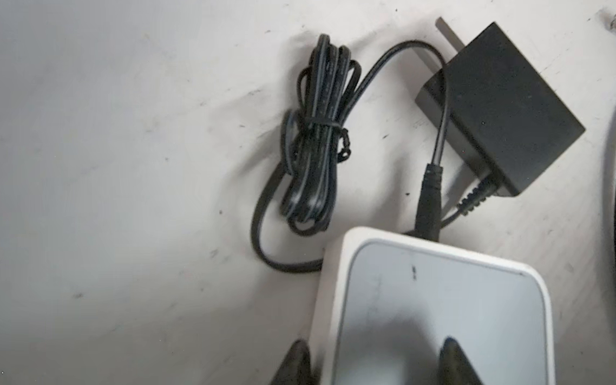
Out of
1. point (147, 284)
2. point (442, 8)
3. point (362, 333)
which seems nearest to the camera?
point (362, 333)

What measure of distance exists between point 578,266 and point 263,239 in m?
0.12

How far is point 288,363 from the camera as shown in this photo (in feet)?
0.30

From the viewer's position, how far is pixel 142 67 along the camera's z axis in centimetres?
12.9

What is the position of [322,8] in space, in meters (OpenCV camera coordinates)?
(0.006, -0.071, 0.144)

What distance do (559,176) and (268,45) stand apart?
0.13 m

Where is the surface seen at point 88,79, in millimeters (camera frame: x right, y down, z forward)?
(-67, -34, 126)

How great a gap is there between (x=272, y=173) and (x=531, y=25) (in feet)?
0.48

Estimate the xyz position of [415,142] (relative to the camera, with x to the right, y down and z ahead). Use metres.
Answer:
(0.043, -0.018, 0.137)

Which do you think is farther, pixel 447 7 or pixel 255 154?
pixel 447 7

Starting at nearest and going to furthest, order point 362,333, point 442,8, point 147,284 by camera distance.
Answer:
1. point 362,333
2. point 147,284
3. point 442,8

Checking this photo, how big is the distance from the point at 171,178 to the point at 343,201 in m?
0.06

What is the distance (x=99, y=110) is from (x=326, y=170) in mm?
72

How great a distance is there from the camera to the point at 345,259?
9.7 centimetres

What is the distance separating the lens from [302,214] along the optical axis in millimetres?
119

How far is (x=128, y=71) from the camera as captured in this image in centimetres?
12.8

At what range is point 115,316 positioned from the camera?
0.371ft

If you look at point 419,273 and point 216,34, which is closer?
point 419,273

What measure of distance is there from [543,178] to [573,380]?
0.07 m

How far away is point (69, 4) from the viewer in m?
0.13

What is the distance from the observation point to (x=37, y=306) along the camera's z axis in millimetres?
111

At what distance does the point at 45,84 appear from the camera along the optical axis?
0.405 ft

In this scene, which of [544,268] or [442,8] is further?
[442,8]
